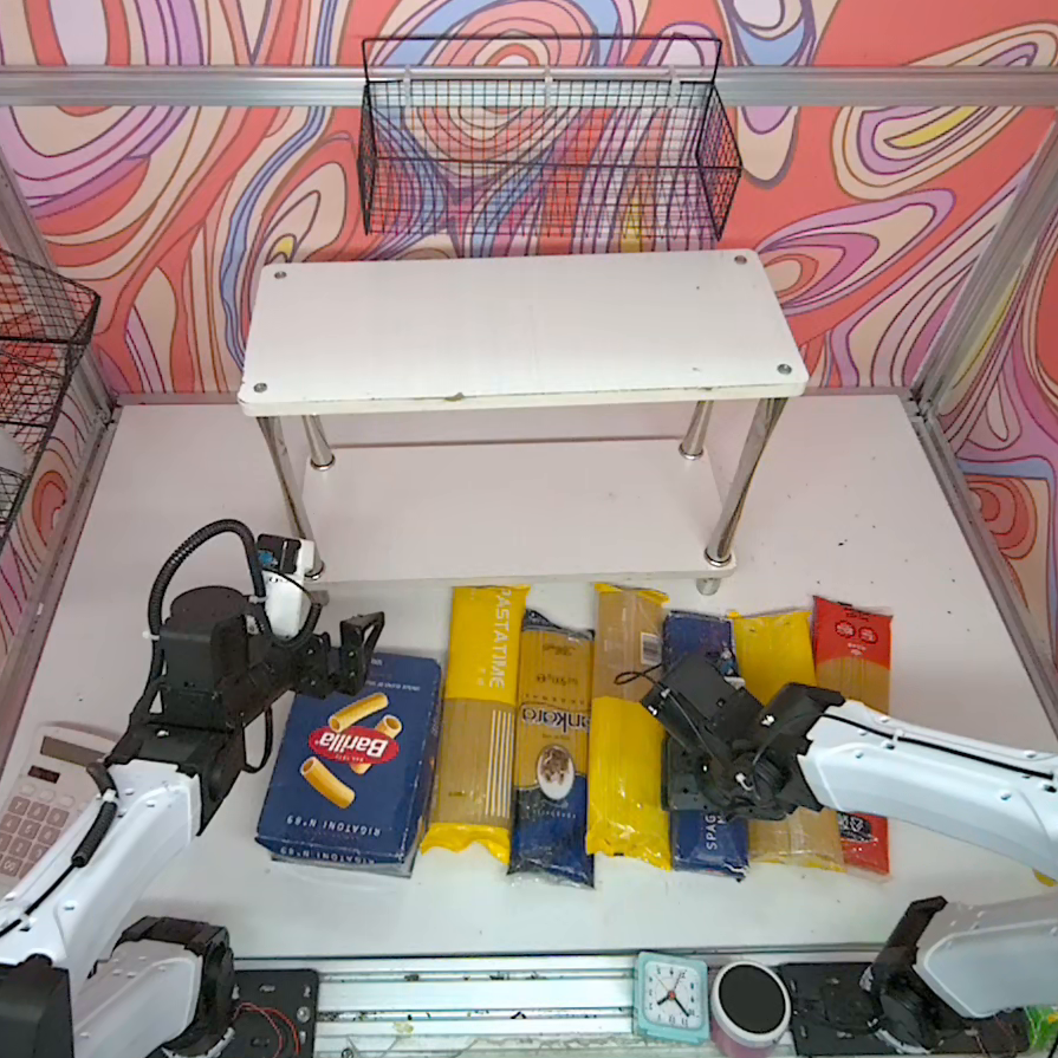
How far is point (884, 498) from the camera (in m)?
1.135
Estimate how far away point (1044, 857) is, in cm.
47.8
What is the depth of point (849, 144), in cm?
101.0
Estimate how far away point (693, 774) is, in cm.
79.1
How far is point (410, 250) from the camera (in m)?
1.106
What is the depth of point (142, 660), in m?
0.665
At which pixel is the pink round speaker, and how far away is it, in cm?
(750, 1003), 71.0 cm
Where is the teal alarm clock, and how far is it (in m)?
(670, 990), 0.747 m
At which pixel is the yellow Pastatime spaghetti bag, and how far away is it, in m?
(478, 734), 0.892 m
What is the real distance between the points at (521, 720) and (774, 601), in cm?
34.4
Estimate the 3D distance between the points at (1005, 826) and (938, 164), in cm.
81.8
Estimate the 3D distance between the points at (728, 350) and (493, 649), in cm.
40.5
